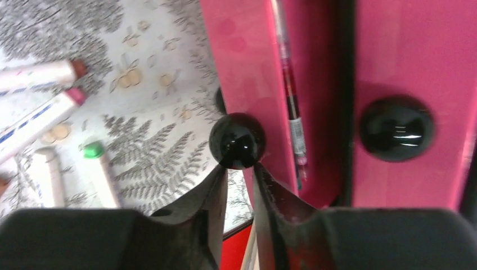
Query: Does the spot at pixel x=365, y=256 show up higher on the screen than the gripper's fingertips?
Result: No.
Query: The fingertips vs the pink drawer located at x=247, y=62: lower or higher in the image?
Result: The fingertips are lower in the image.
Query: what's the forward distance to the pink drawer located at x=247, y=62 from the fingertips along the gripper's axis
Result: About 23 mm along the axis.
